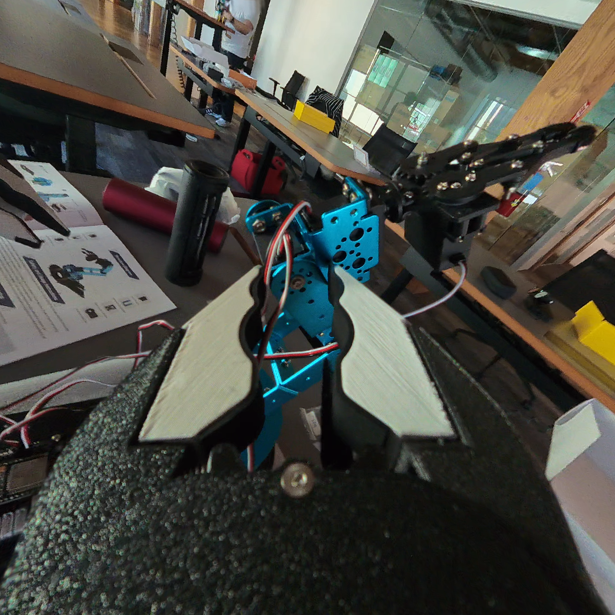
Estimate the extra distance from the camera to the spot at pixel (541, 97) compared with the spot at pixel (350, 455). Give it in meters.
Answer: 1.47 meters.
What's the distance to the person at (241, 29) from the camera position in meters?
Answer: 3.17 meters.
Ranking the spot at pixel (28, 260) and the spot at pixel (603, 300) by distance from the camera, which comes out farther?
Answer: The spot at pixel (603, 300).
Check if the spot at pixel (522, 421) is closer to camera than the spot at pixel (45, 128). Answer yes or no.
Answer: No.
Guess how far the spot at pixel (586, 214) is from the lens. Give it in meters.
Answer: 4.99 meters.
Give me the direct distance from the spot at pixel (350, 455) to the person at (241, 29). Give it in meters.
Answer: 4.51 meters.
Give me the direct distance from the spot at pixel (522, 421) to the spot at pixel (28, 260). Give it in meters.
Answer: 2.41 meters.
